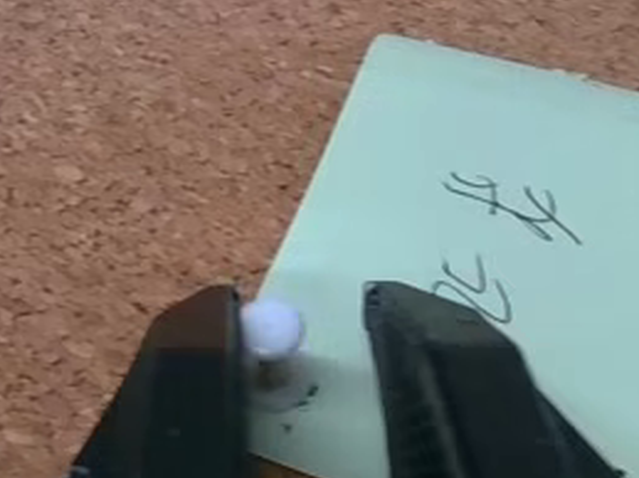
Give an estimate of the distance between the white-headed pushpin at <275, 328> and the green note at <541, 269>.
approx. 36 mm
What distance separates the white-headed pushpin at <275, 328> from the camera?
approx. 93 mm
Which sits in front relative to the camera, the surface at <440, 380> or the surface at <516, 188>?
the surface at <440, 380>
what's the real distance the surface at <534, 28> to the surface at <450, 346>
approx. 81 mm
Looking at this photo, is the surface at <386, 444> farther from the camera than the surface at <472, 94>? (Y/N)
N
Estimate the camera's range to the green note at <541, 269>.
approx. 114 mm
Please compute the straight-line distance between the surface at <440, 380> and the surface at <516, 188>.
approx. 46 mm
